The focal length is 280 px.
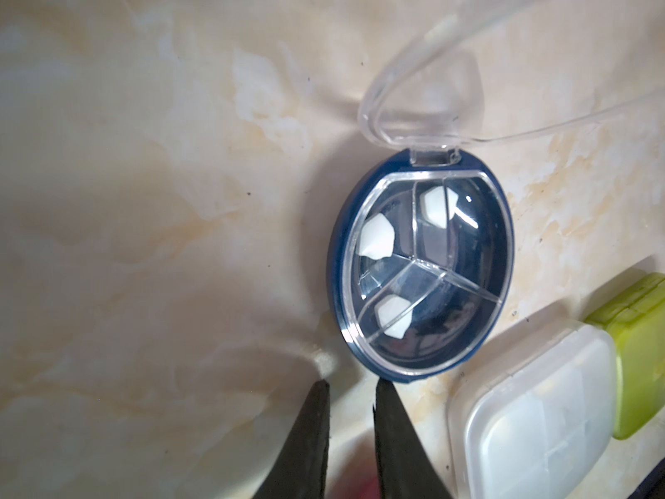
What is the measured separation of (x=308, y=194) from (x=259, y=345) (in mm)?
46

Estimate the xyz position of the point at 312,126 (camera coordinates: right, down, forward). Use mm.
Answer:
(-6, -35, 85)

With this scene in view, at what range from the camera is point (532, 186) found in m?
0.126

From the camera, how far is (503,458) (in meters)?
0.113

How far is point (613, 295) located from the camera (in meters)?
0.167

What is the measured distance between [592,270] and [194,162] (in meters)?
0.206

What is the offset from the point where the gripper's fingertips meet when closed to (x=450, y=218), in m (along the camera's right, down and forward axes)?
(0.037, -0.059, 0.001)

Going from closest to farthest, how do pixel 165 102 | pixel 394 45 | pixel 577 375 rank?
pixel 165 102 < pixel 394 45 < pixel 577 375

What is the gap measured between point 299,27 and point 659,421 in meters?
0.369

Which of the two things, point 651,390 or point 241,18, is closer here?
point 241,18

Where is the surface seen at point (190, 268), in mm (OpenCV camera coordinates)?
(-38, 5, 78)

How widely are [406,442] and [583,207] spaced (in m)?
0.155

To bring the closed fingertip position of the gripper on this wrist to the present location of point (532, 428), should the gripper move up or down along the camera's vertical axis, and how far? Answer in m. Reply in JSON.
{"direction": "down", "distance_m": 0.023}

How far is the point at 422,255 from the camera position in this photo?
0.098m

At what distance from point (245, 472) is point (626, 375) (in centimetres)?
19.2

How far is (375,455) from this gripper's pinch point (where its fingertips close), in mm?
32

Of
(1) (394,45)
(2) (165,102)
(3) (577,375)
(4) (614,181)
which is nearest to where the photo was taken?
(2) (165,102)

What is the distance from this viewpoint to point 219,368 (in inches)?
3.32

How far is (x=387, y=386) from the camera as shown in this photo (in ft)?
0.295

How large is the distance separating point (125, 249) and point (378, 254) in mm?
69

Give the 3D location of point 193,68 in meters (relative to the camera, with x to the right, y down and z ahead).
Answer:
(-0.035, -0.043, 0.072)

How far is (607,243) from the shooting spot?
15.7 cm

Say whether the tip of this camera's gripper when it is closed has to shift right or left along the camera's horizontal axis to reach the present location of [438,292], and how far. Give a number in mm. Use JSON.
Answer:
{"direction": "right", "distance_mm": 34}

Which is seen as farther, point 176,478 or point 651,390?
point 651,390

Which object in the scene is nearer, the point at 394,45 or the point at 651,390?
the point at 394,45

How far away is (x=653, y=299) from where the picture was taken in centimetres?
15.6

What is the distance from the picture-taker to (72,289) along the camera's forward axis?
2.72 inches
